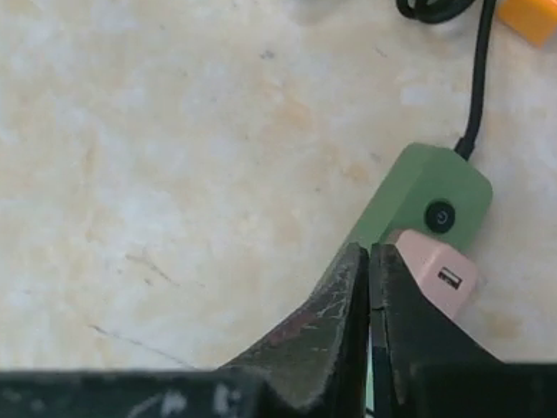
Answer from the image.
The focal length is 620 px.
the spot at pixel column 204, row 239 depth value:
345 millimeters
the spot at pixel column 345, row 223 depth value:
337 millimeters
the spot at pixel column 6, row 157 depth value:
363 millimeters
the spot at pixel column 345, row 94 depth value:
345 millimeters
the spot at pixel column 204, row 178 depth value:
349 millimeters
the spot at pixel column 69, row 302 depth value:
350 millimeters
